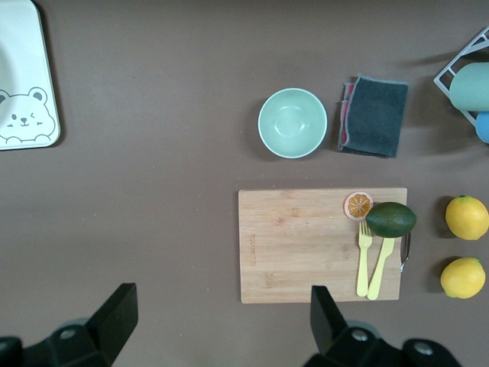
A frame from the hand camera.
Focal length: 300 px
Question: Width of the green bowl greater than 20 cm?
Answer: No.

